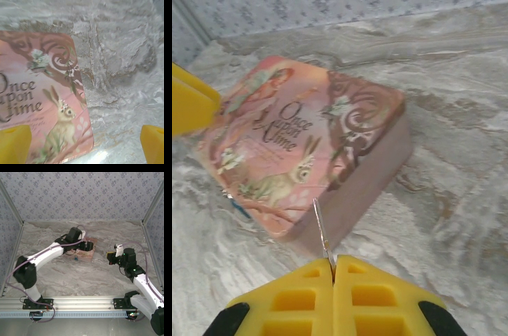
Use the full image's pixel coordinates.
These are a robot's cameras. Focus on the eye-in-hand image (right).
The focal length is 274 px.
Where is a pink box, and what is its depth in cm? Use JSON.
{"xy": [307, 133], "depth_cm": 27.4}
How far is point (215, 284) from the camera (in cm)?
31.5
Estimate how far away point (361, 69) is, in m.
0.44
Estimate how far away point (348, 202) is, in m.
0.26
